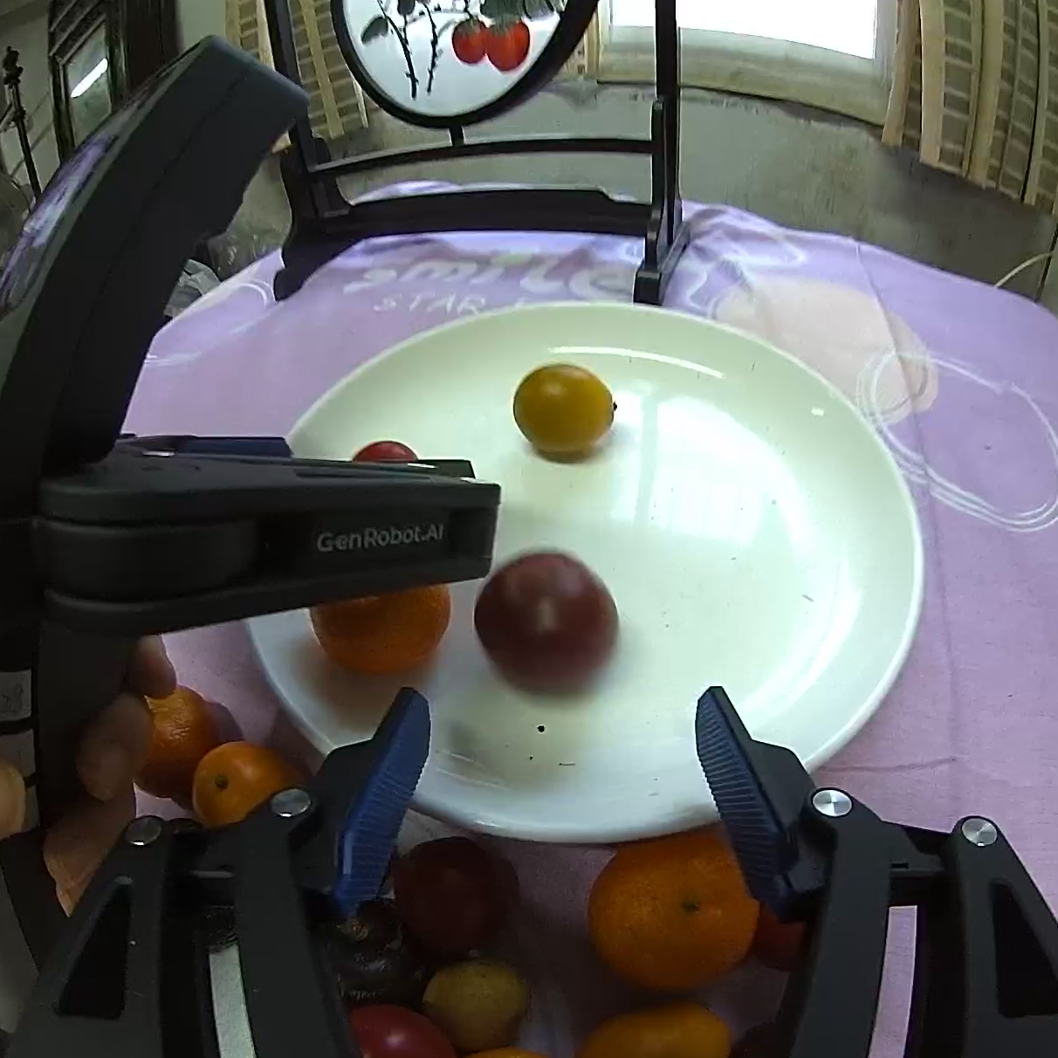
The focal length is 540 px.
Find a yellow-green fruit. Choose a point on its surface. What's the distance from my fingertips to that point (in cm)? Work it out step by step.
Where the fingertips would meet: pixel (568, 709), depth ≈ 12.9 cm
Yellow-green fruit: pixel (563, 405), depth ≈ 21.5 cm
Forward = object depth - fingertip depth = 21.5 - 12.9 = 8.6 cm
Right of the fingertips ≈ -0.1 cm
Down from the fingertips ≈ -10.0 cm
Distance = sqrt(forward^2 + right^2 + down^2) = sqrt(8.6^2 + (-0.1)^2 + (-10.0)^2) = 13.2 cm
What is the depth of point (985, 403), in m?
0.247
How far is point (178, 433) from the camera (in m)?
0.281
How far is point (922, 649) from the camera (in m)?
0.168
